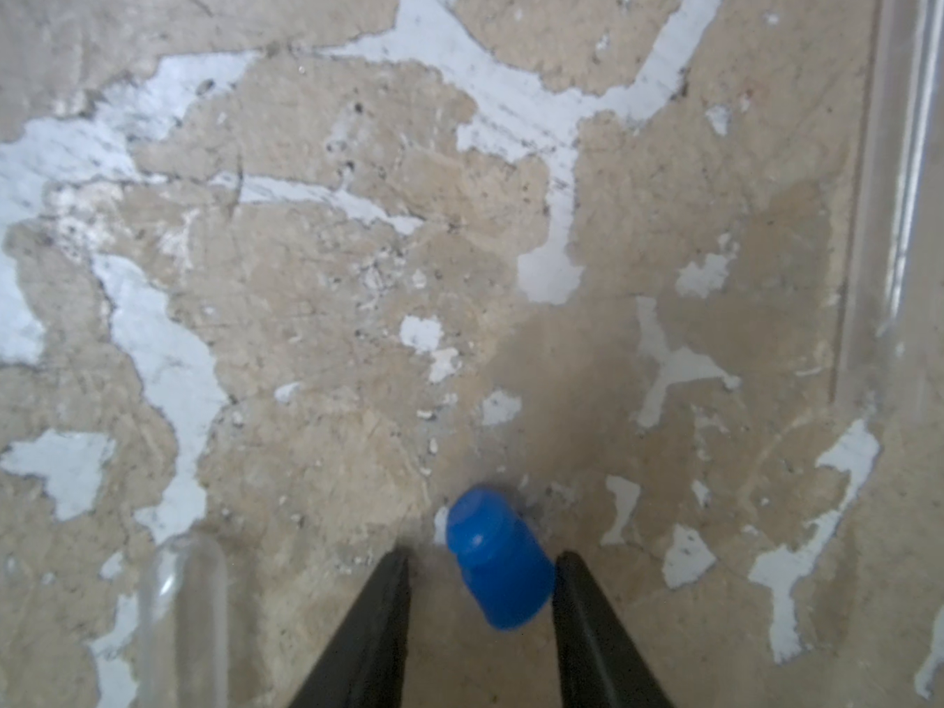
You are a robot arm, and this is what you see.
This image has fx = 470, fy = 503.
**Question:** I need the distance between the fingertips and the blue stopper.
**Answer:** 1.3 cm

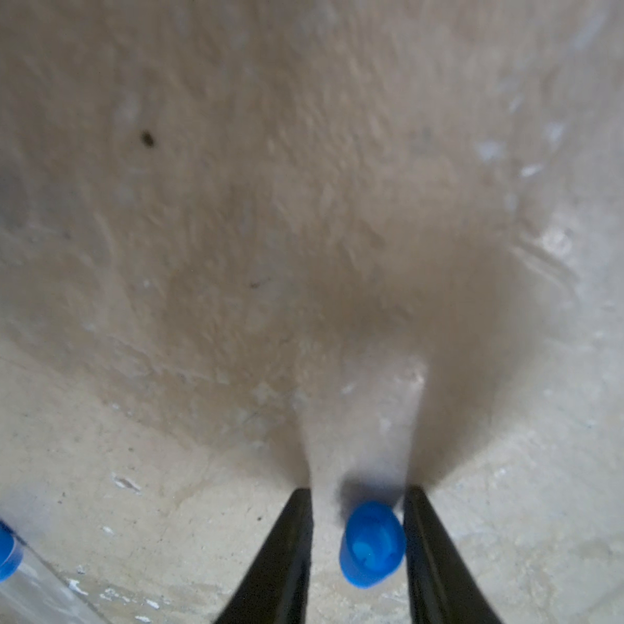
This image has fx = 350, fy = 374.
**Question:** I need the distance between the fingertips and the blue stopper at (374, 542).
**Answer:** 0.8 cm

